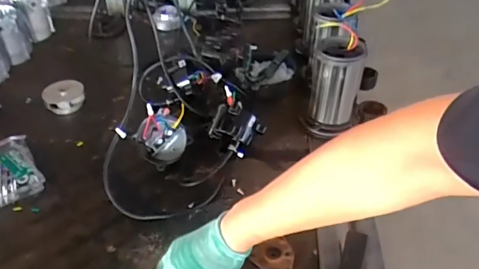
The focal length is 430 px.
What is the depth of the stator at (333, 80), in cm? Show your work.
Edges: (343, 37), (325, 135)
Real size ≈ 19.7 cm
Size in the image = √((343 - 325)² + (135 - 37)²) = 100 px
Distance from the camera = focal length · real size / size in the image = 430 · 19.7 / 100 = 84.7 cm
